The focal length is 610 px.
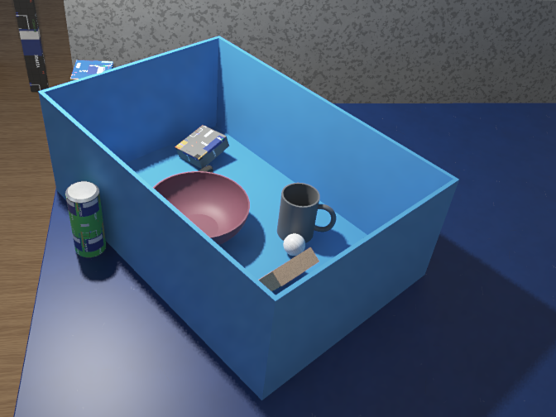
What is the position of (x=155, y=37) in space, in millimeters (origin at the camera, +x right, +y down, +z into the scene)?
(-306, -425, 1523)

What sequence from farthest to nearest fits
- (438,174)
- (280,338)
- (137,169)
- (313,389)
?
(137,169) > (438,174) > (313,389) > (280,338)

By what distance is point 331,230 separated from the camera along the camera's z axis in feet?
3.862

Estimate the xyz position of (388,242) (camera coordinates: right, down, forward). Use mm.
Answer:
(163, 49, 903)

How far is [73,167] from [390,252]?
22.33 inches

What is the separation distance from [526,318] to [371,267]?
1.109ft

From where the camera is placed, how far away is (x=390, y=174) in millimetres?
1069

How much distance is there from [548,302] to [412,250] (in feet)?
0.967

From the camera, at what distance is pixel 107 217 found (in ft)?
3.441

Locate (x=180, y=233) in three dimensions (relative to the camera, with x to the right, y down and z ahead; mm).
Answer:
(-137, 36, 865)

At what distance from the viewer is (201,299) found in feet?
2.960

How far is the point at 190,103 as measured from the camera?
4.319 ft

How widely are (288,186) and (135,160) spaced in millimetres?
364

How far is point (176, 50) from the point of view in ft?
3.972

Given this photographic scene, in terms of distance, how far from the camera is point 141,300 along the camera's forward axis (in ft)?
3.307

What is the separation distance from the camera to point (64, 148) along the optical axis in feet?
3.505

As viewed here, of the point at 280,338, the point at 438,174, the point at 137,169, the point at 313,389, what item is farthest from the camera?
the point at 137,169

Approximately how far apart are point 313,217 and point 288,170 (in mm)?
197

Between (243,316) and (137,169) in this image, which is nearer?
(243,316)

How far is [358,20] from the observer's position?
157.5 cm

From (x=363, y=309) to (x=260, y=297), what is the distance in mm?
273
